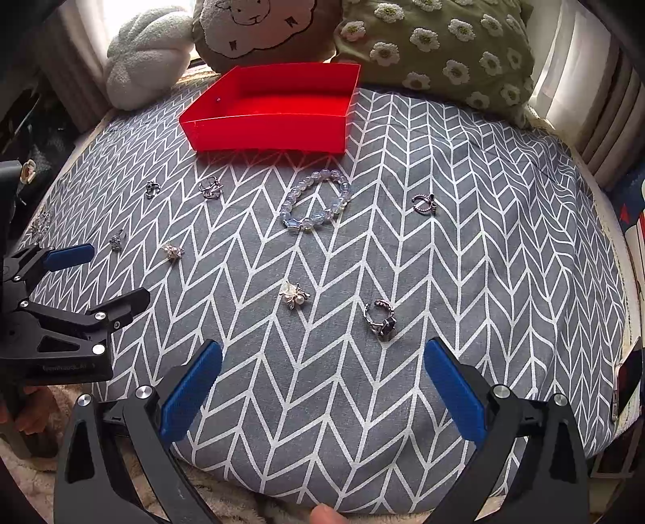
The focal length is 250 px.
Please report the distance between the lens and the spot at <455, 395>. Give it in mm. around 74 millimeters
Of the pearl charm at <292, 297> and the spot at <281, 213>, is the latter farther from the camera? yes
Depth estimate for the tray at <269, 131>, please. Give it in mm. around 235 millimeters
